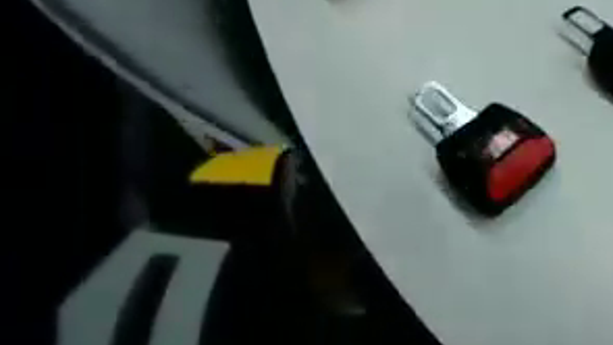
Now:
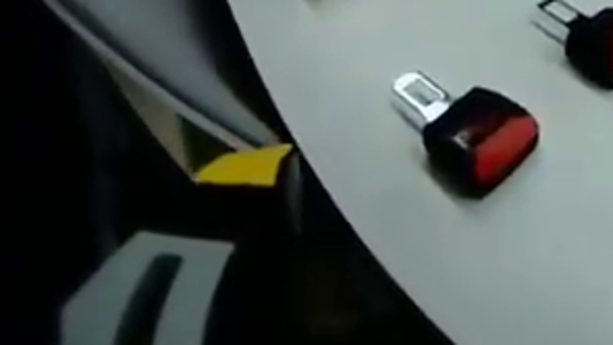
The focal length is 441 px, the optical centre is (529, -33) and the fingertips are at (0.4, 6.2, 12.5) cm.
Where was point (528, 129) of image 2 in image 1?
[545, 150]
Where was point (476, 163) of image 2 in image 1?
[490, 182]
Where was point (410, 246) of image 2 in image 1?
[424, 263]
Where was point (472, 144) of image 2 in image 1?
[487, 162]
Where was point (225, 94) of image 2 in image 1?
[244, 100]
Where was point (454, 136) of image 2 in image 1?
[468, 153]
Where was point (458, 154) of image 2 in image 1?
[472, 172]
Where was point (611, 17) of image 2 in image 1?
out of view
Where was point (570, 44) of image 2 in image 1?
[593, 57]
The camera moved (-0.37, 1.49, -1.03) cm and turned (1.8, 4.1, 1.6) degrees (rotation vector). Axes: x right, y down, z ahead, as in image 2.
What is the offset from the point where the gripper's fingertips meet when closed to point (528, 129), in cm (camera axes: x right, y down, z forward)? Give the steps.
Match in image 1: (545, 150)
Lens distortion: too large to triangulate
Depth by eye ≈ 22.0 cm
Right of the camera ≈ 0.0 cm
Down from the camera ≈ 8.5 cm
From the fingertips = (right, down, depth) − fingertips = (0.0, 8.5, 22.0) − (0.4, 6.2, 12.5) = (-0.4, 2.3, 9.5) cm
Is that point where the fingertips would close? no
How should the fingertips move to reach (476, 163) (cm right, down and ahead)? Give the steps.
Match in image 1: (490, 182)
Lens distortion: too large to triangulate
Depth by eye ≈ 19.8 cm
Right of the camera ≈ -2.5 cm
Down from the camera ≈ 9.5 cm
From the fingertips = (right, down, depth) − fingertips = (-2.5, 9.5, 19.8) − (0.4, 6.2, 12.5) = (-2.9, 3.3, 7.3) cm
Is that point where the fingertips would close? no
